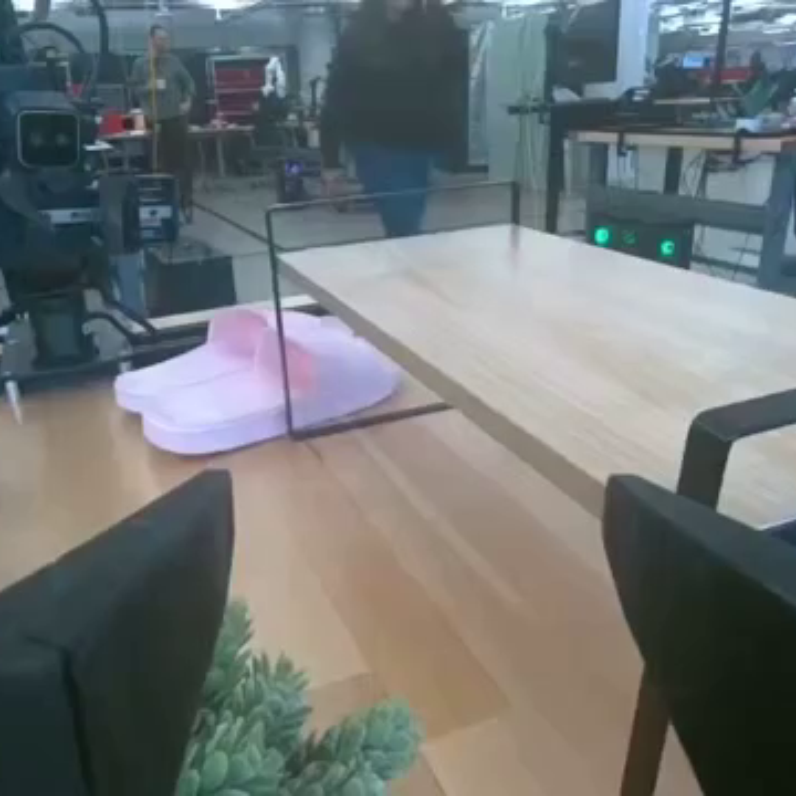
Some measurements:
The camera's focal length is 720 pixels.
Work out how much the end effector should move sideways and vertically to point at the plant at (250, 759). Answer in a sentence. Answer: You point straight at the plant at (250, 759) after moving 3.1 centimetres to the left and 6.3 centimetres down.
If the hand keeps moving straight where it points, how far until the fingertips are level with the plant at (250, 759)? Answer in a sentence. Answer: The gripper's remaining advance to be level with the plant at (250, 759) is 1.4 centimetres.
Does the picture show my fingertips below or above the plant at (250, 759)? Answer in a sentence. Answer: In the picture, the fingertips are above the plant at (250, 759).
